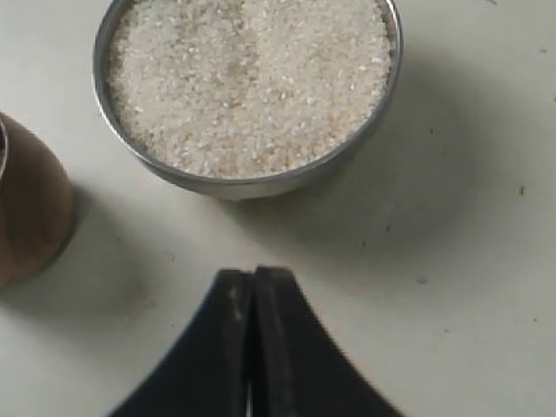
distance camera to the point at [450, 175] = 32.0 centimeters
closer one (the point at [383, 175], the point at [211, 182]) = the point at [211, 182]
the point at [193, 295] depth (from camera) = 30.9 centimeters
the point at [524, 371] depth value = 28.6 centimeters
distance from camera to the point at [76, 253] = 32.2 centimeters
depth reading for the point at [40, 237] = 28.8 centimeters
